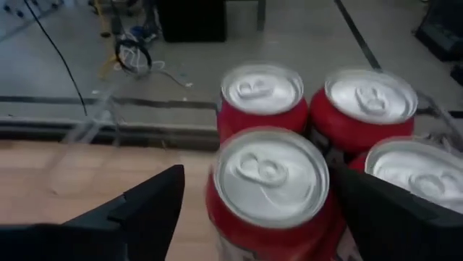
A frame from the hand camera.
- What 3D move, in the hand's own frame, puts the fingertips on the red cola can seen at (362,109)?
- 68 millimeters to the right; 18 millimeters up; 43 millimeters forward
